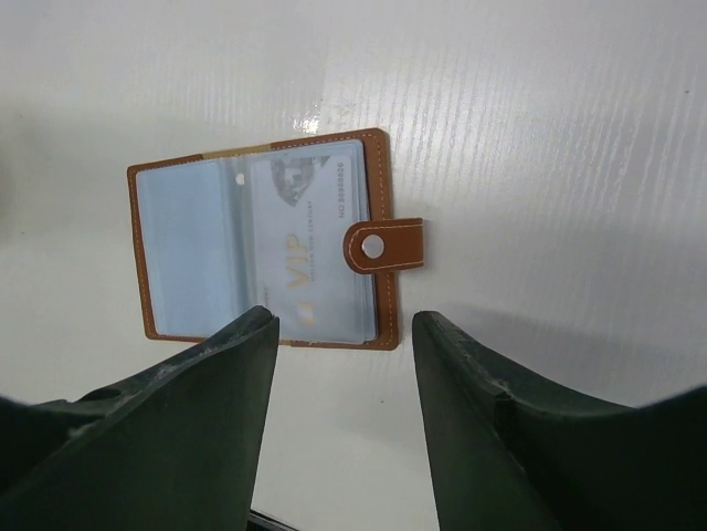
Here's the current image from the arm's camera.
**Question:** where is the pale credit card relative to the camera? answer as x, y, z in centimeters, using x forward, y left, z up.
**Answer:** (21.5, 2.2, 3.5)

